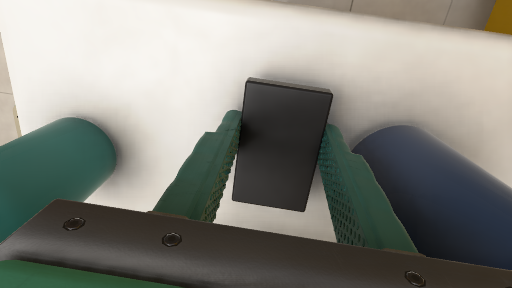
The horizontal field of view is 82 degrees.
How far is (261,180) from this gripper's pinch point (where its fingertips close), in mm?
36

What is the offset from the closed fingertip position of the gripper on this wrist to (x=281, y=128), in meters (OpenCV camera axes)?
(0.000, -0.002, -0.016)

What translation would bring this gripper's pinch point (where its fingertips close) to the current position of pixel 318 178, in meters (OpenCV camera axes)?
(0.033, 0.035, 0.029)

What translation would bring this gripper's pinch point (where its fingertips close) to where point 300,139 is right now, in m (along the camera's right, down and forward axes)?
(0.012, 0.005, -0.014)

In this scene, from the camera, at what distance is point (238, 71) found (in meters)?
0.21

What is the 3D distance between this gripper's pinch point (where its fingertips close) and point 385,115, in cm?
7.7

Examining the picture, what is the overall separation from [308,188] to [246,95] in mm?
78

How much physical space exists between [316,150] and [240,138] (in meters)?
0.05

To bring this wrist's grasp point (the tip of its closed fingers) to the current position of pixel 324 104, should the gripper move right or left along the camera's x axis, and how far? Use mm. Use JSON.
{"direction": "right", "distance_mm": 25}

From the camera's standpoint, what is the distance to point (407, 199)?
0.15 meters

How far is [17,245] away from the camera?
64 mm

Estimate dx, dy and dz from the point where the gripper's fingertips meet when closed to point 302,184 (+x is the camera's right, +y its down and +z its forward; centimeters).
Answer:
(1.5, 3.6, -0.1)

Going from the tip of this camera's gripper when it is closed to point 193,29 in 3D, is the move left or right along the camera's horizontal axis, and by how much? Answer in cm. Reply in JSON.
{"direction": "left", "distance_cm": 5.9}

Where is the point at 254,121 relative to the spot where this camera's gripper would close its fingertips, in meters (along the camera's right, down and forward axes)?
(-0.018, -0.007, -0.016)

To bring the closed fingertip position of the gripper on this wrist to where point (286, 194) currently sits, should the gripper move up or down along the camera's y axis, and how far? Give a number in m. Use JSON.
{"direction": "down", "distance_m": 0.044}

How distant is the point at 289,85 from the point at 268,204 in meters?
0.09

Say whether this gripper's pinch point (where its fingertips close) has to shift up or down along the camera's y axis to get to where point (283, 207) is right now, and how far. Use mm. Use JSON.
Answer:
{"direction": "down", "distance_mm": 54}

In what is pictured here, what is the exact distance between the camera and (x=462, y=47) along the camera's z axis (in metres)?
0.19

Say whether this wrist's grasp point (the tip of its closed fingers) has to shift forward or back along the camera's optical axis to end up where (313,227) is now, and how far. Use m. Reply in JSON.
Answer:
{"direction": "forward", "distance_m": 0.048}

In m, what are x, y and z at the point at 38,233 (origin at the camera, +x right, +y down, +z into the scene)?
(-0.050, 0.020, 0.068)
